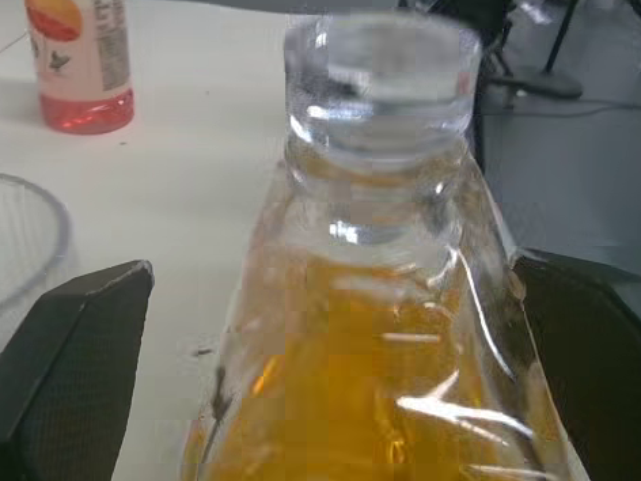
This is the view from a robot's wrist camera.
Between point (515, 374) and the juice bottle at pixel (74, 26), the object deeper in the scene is the juice bottle at pixel (74, 26).
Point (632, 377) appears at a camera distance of 70 millimetres.
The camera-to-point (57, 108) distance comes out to 342 millimetres.
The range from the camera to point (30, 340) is 63 millimetres.
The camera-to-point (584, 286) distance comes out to 78 millimetres.
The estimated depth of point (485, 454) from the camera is 87 millimetres.
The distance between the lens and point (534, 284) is 90 millimetres.
